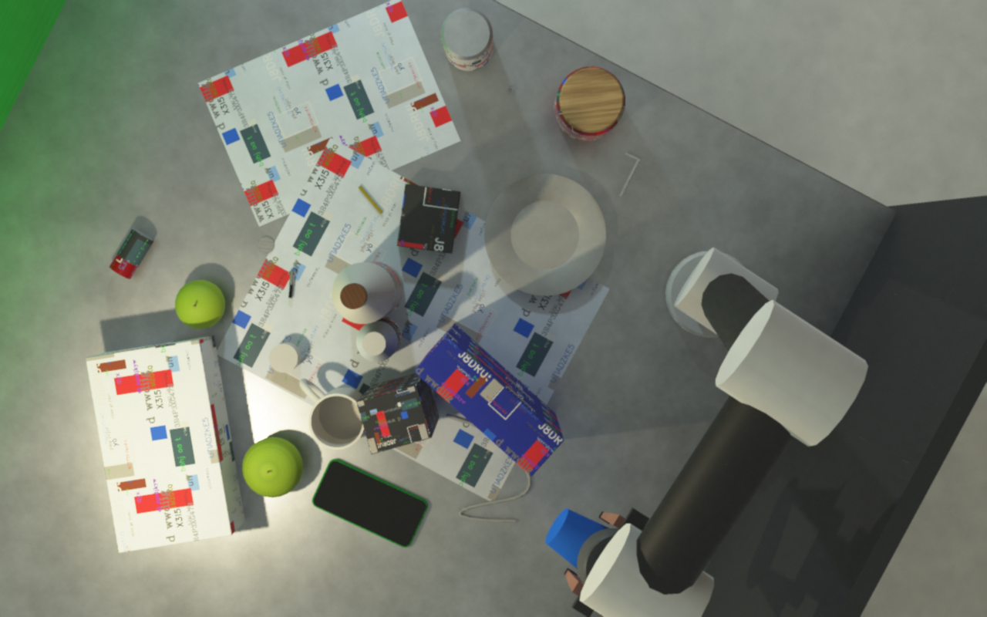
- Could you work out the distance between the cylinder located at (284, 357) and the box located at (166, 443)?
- Approximately 0.6 feet.
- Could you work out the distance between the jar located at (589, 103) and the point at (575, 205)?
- Approximately 0.5 feet.
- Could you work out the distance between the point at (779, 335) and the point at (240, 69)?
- Approximately 3.3 feet.
